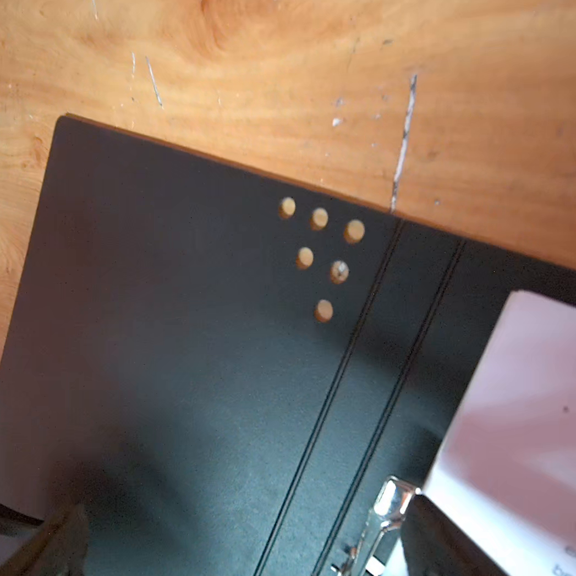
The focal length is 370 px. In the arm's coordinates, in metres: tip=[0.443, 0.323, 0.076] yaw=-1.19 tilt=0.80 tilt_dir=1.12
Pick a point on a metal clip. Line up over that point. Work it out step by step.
Metal clip: pixel (371, 534)
Where the gripper would land: (326, 459)
Gap right in the image ≈ 0.016 m
Gap up in the image ≈ -0.022 m
Image right, in the arm's axes = (cos(yaw), sin(yaw)) = (cos(-1.19), sin(-1.19)) = (0.372, -0.928)
Image up, in the arm's axes = (-sin(yaw), cos(yaw)) = (0.928, 0.372)
Move = gap right · image right + gap up · image up = 0.016 · (0.372, -0.928) + (-0.022) · (0.928, 0.372) = (-0.014, -0.023) m
Target = tip + move = (0.443, 0.323) + (-0.014, -0.023) = (0.429, 0.300) m
Distance to move = √((-0.014)² + (-0.023)²) = 0.027 m
Lined up before the move (within 0.02 m)? 0.027 ≥ 0.02, so no
